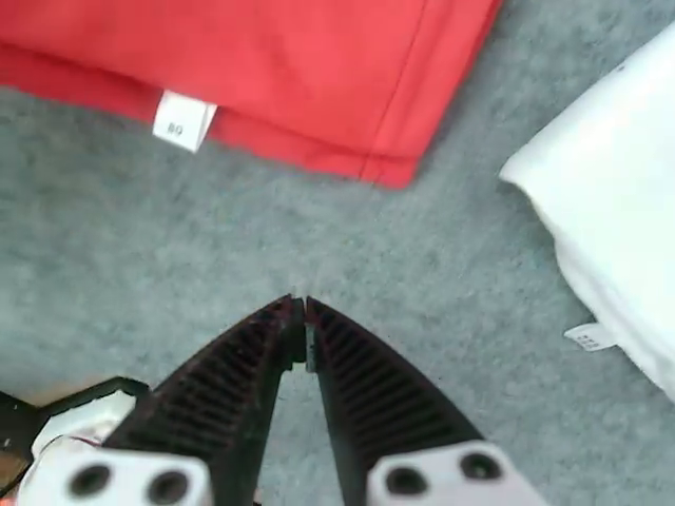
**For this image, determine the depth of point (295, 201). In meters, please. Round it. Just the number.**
0.19

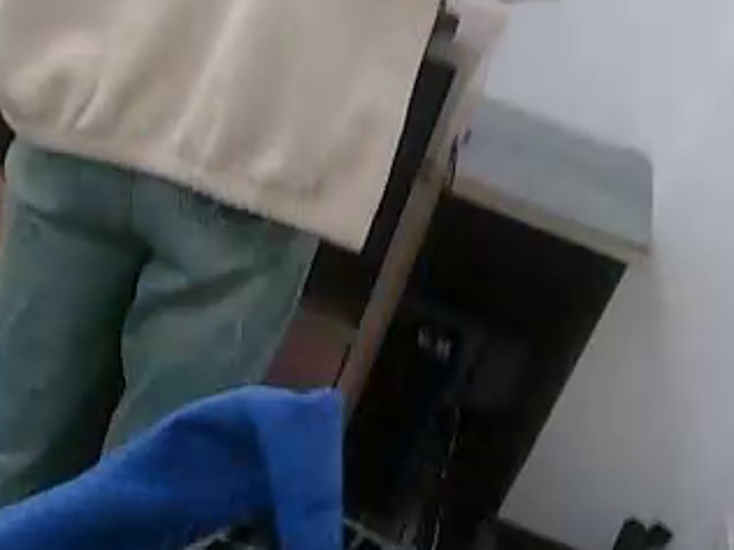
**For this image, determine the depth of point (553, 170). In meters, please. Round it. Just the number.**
1.51

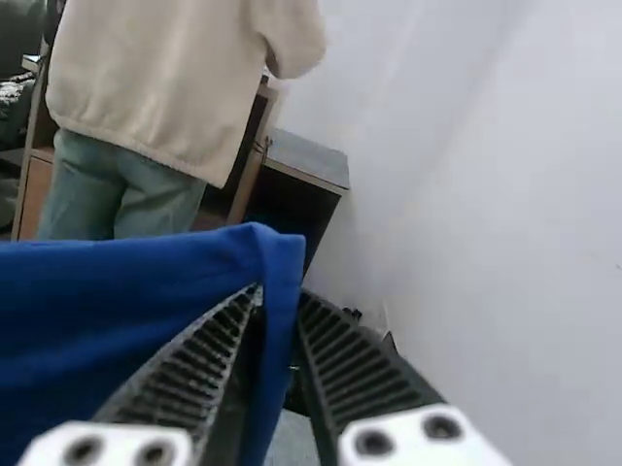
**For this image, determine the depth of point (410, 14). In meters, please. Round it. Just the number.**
1.40

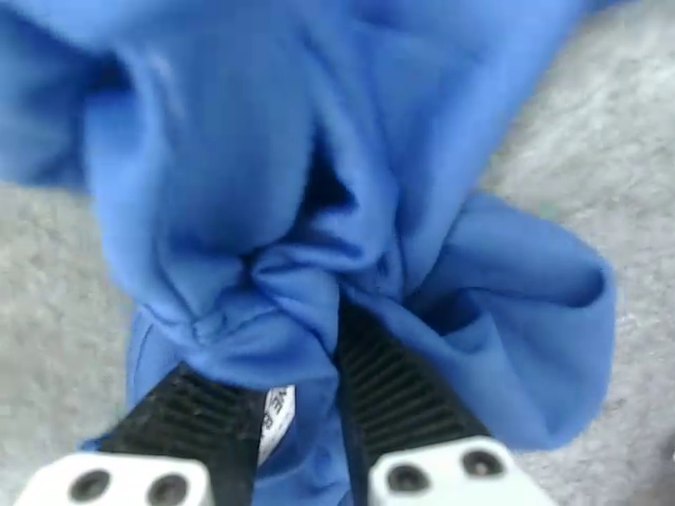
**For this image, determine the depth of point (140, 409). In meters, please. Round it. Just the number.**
0.09

